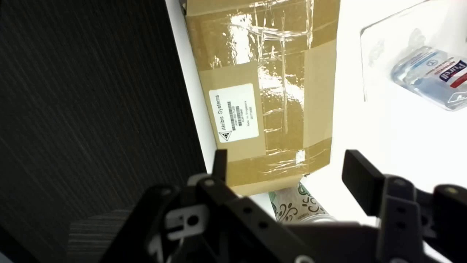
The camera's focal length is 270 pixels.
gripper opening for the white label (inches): 2.0
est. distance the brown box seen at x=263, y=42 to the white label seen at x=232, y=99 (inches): 2.9
